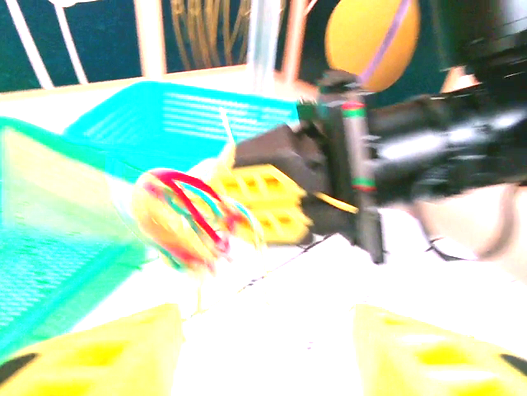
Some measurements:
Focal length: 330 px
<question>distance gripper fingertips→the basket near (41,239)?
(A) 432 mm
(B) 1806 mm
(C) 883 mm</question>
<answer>A</answer>
